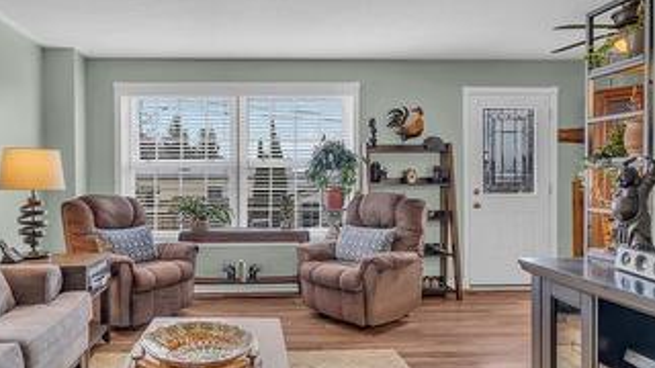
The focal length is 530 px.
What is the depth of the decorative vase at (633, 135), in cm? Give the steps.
Edges: (633, 119), (633, 156)
Physical span: about 20.5 cm
Span in pixels = 156 - 119 = 37 px
Distance = focal length * physical span / span in pixels = 530 * 20.5 / 37 = 293.6 cm
